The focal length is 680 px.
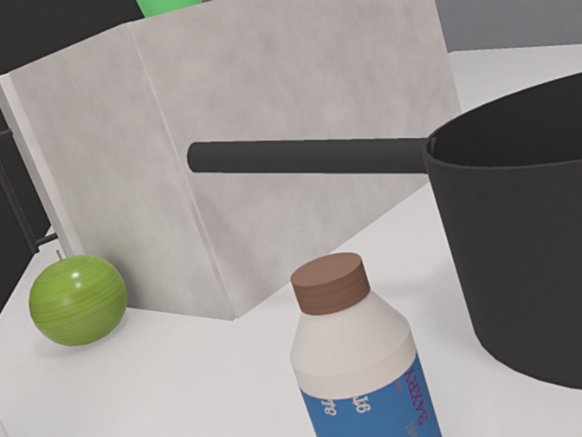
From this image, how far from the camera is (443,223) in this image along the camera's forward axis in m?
0.38

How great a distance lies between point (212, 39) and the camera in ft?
1.72

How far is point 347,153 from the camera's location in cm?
41.8

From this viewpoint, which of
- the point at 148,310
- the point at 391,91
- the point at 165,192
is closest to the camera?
the point at 165,192

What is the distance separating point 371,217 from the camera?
0.66 meters

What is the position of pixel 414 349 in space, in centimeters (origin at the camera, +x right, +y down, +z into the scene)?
(5.0, 5.3, 27.4)

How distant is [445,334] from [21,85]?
16.86 inches

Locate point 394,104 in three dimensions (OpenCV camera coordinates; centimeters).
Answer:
(10.5, -11.6, 68.7)

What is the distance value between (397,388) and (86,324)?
0.36m

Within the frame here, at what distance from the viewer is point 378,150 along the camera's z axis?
41.0cm

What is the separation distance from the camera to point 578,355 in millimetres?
315

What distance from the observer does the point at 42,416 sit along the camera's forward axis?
48.2cm

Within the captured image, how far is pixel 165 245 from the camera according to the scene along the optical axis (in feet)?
1.82

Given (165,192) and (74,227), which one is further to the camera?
(74,227)

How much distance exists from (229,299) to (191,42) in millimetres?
199

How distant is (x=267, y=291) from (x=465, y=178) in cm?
27.1

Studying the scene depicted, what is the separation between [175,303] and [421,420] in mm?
348

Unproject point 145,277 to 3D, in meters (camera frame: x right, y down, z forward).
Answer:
(-0.129, 0.052, 0.601)

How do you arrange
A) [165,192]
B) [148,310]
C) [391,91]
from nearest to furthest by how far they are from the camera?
[165,192] → [148,310] → [391,91]

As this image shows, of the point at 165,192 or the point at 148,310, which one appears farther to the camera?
the point at 148,310

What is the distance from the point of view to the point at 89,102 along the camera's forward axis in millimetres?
543

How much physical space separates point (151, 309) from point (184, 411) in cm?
20.6
